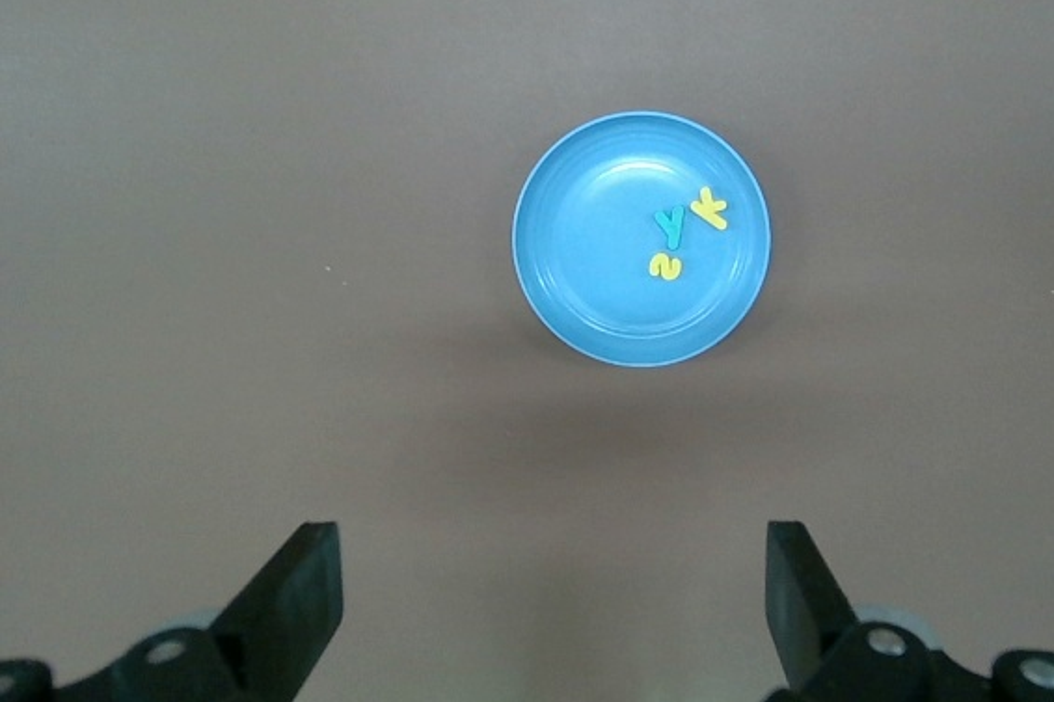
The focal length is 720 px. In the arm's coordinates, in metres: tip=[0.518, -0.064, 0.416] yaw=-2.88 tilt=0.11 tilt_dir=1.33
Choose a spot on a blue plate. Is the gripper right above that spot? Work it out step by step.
Blue plate: pixel (630, 270)
Spot straight below the gripper: (618, 245)
Error right in the picture ≈ 0.009 m
Error up in the picture ≈ -0.020 m
Picture right, in the arm's axes = (cos(yaw), sin(yaw)) = (cos(-2.88), sin(-2.88)) = (-0.966, -0.259)
Picture up, in the arm's axes = (-sin(yaw), cos(yaw)) = (0.259, -0.966)
Move = error right * picture right + error up * picture up = 0.009 * (-0.966, -0.259) + (-0.020) * (0.259, -0.966) = (-0.014, 0.017) m
Goal = tip + move = (0.518, -0.064) + (-0.014, 0.017) = (0.504, -0.047) m
Length of the move = sqrt((-0.014)^2 + 0.017^2) = 0.022 m
Lined up (within 0.02 m)? 0.022 >= 0.02, so no
